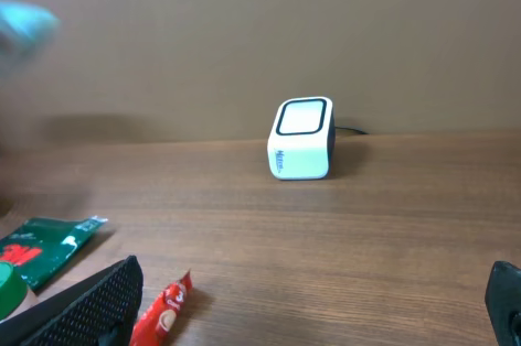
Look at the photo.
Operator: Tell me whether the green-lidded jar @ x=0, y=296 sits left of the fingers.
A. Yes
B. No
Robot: A
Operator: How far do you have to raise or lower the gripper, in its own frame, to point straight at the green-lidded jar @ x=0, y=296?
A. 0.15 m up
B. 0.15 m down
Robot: B
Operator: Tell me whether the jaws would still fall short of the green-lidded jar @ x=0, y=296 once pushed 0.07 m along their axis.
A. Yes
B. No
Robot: A
